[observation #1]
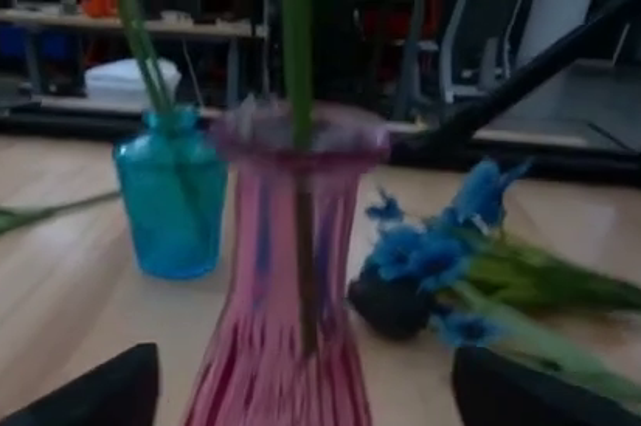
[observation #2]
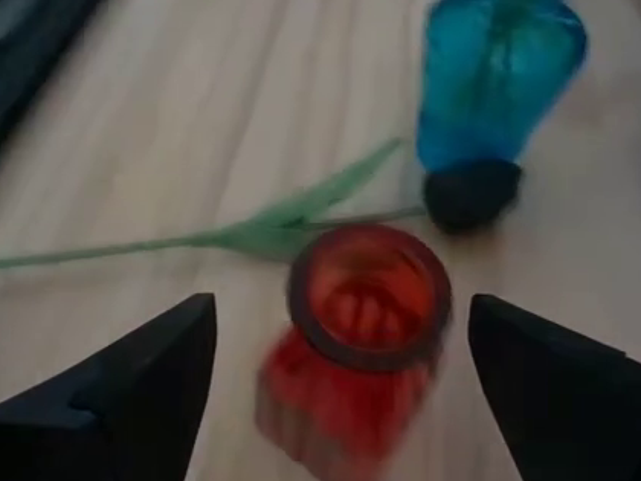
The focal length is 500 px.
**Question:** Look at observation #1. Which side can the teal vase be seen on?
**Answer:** left

